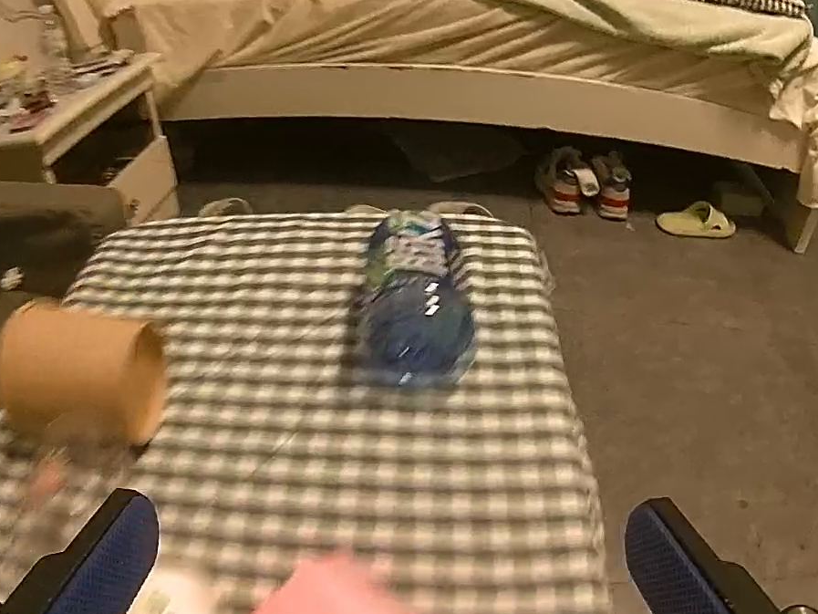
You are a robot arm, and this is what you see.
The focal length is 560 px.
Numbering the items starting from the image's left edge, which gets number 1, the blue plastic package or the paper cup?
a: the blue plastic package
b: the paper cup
b: the paper cup
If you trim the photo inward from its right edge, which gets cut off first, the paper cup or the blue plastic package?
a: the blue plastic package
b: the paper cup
a: the blue plastic package
